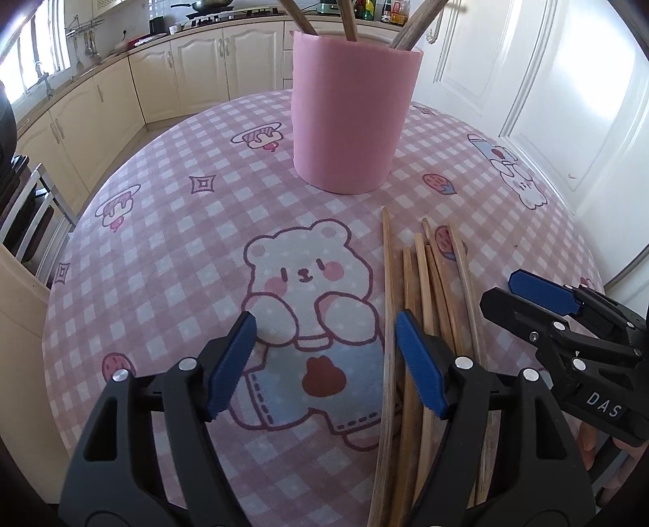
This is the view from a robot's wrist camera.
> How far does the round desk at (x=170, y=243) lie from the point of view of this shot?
~144 mm
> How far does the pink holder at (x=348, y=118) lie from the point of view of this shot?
~130 mm
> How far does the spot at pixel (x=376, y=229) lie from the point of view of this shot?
~163 mm
